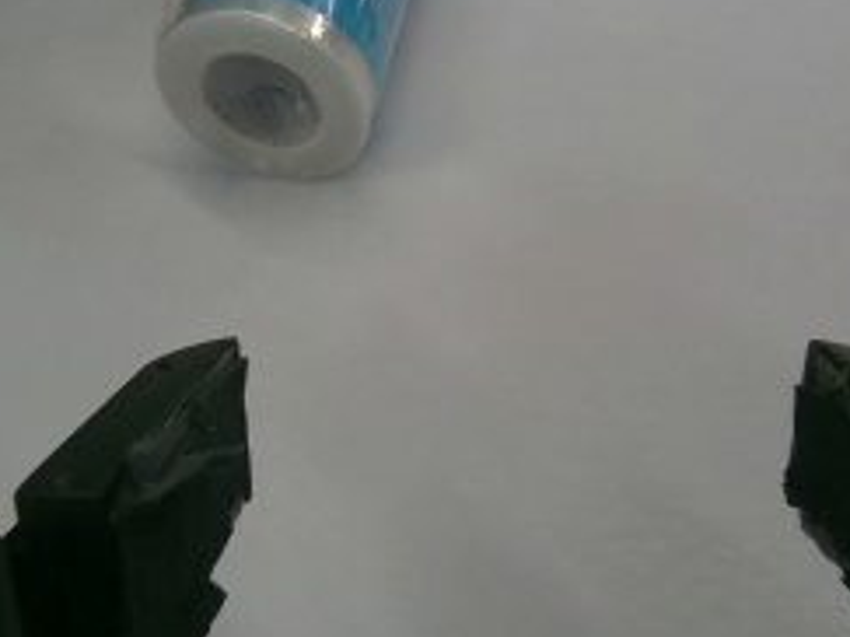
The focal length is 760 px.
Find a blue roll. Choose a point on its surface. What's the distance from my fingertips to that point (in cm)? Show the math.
Where the fingertips would meet: pixel (513, 386), depth ≈ 11.2 cm
Blue roll: pixel (281, 29), depth ≈ 19.0 cm
Ahead = object depth - fingertip depth = 19.0 - 11.2 = 7.8 cm
Right of the fingertips ≈ -5.2 cm
Down from the fingertips ≈ -8.5 cm
Distance = sqrt(ahead^2 + right^2 + down^2) = sqrt(7.8^2 + (-5.2)^2 + (-8.5)^2) = 12.7 cm
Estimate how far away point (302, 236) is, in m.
0.223
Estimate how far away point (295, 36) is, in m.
0.191
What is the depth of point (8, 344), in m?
0.214
